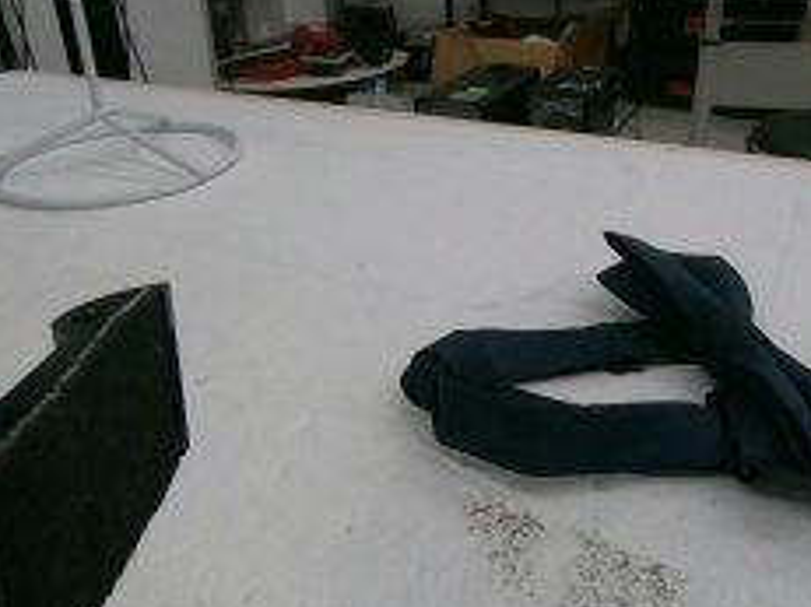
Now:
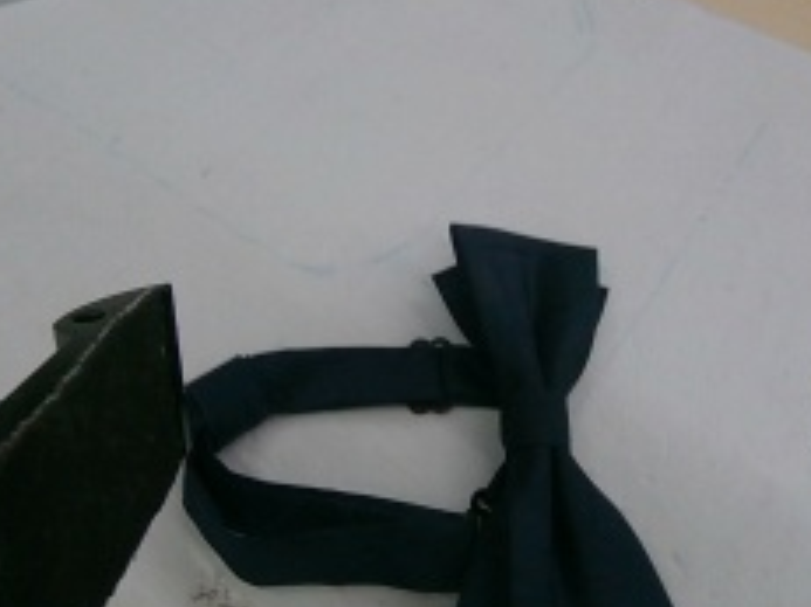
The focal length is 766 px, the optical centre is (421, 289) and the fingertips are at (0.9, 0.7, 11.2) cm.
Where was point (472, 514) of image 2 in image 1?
[711, 404]
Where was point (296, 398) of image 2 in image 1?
[510, 368]
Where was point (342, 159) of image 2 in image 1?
[474, 249]
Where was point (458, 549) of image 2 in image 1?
[713, 430]
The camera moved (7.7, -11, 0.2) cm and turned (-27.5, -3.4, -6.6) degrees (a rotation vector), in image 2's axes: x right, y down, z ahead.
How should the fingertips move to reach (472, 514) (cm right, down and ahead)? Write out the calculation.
Match in image 1: (711, 404)
Lens distortion: small
Without the rotation = (711, 404) rotated by (27.5, 3.4, 6.6) degrees = (782, 64)
Parallax in y = 64 - 514 = -450 px
Pixels from centre = 64 - 289 = -225 px
Depth = (focal length * move down - pixels from centre * move ahead) / parallax = (766 * (-11) - (-225) * 0.2) / (-450) = (-8426 - (-45)) / (-450) = -8381 / (-450) = 18.6 cm
Right of the camera = (x - centre x) * depth / focal length = (472 - 421) * 18.6 / 766 = 1.2 cm
Down from the camera = (y - centre y) * depth / focal length = (514 - 289) * 18.6 / 766 = 5.5 cm
Offset = (right, down, depth) - fingertips = (1.2, 5.5, 18.6) - (0.9, 0.7, 11.2) = (0.3, 4.8, 7.4) cm
Is that point where the fingertips would close? no
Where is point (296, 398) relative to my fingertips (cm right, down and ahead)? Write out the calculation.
Match in image 1: (510, 368)
Lens distortion: small
Without the rotation = (510, 368) rotated by (27.5, 3.4, 6.6) degrees = (577, -1)
Parallax in y = -1 - 398 = -399 px
Pixels from centre = -1 - 289 = -290 px
Depth = (focal length * move down - pixels from centre * move ahead) / parallax = (766 * (-11) - (-290) * 0.2) / (-399) = (-8426 - (-58)) / (-399) = -8368 / (-399) = 21.0 cm
Right of the camera = (x - centre x) * depth / focal length = (296 - 421) * 21.0 / 766 = -3.4 cm
Down from the camera = (y - centre y) * depth / focal length = (398 - 289) * 21.0 / 766 = 3.0 cm
Offset = (right, down, depth) - fingertips = (-3.4, 3.0, 21.0) - (0.9, 0.7, 11.2) = (-4.3, 2.3, 9.8) cm
Is that point where the fingertips would close? no
